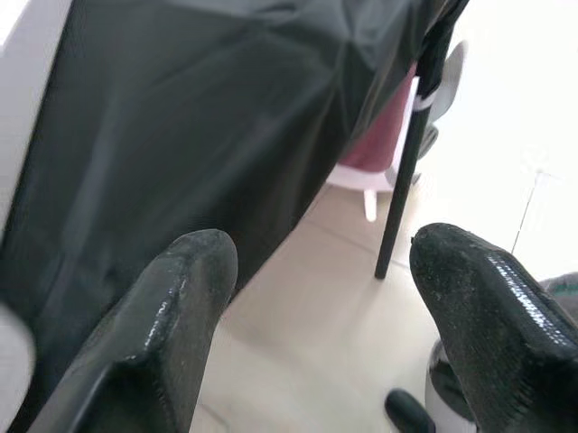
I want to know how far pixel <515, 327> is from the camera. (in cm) 6 cm
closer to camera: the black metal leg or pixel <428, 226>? pixel <428, 226>
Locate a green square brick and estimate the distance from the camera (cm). not in the image
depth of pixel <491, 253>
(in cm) 7 cm
